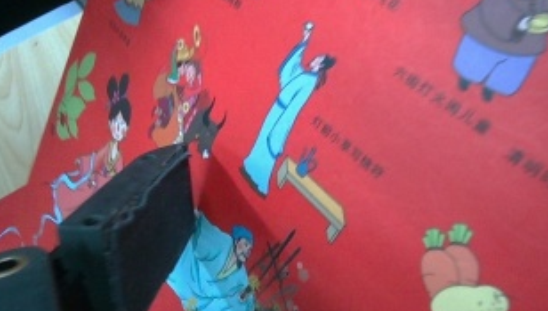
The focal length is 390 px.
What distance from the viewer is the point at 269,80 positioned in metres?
0.093

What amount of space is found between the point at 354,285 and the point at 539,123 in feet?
0.154

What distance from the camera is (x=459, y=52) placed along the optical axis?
0.067 metres

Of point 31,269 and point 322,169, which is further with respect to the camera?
point 322,169

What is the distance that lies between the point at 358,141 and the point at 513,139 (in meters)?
0.029

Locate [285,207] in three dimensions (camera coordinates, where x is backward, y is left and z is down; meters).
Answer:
(-0.091, -0.003, 0.012)

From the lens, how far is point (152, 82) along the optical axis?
4.84 inches

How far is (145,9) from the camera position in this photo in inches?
4.86

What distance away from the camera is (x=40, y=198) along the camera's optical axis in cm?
17.7

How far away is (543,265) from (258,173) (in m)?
0.062

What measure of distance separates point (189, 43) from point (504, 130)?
0.275 feet

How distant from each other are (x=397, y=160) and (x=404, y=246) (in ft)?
0.055

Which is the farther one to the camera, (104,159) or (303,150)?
(104,159)

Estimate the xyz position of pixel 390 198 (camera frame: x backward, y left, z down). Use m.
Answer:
(-0.076, -0.024, 0.009)

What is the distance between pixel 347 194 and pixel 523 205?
0.109 feet

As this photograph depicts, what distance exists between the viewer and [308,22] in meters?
0.087

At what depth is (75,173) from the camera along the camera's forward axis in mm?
157

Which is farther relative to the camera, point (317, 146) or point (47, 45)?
point (47, 45)

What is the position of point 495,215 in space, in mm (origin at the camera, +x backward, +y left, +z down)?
(-65, -39, 11)

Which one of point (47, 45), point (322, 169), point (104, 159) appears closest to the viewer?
point (322, 169)

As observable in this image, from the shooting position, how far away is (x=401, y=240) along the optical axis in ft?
0.246

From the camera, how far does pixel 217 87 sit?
104 mm

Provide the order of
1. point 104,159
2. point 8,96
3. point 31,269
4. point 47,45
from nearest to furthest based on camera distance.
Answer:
point 31,269 < point 104,159 < point 8,96 < point 47,45
